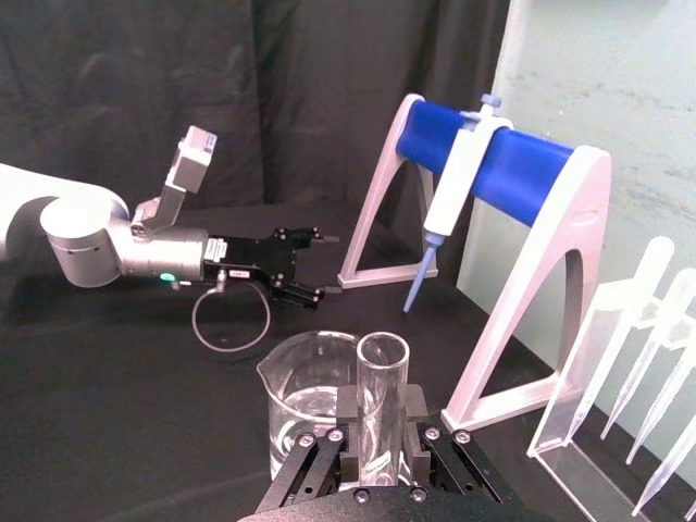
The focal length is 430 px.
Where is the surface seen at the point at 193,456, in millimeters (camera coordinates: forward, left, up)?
(376, 136, -172)

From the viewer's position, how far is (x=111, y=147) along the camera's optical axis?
0.76 m

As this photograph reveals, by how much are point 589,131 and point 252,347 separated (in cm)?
66.0

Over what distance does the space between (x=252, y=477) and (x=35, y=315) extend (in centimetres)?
36.6

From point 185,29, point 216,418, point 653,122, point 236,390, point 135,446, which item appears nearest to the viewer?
point 135,446

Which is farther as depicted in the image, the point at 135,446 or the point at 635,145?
the point at 635,145

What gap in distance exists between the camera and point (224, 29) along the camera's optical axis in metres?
0.73

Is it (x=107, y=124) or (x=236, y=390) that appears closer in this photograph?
(x=236, y=390)

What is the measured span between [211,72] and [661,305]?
74.0 cm

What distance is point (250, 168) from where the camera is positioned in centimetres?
86.6

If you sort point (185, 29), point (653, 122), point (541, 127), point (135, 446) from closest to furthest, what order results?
point (135, 446) → point (653, 122) → point (185, 29) → point (541, 127)

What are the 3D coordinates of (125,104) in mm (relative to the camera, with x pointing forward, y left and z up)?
(731, 381, 270)

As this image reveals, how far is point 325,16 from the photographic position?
785 millimetres

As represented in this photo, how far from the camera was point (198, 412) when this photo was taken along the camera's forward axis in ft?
1.37

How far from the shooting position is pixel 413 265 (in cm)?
70.1

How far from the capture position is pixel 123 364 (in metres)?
0.47

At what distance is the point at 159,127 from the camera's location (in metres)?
0.77

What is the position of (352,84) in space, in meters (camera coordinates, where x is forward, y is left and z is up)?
(0.857, -0.011, 0.356)

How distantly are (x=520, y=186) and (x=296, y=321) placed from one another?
31.8 centimetres

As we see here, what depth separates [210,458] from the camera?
1.231 feet

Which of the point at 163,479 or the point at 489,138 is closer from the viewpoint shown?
the point at 163,479

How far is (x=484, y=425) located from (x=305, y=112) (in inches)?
26.60

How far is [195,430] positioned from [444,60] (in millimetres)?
805
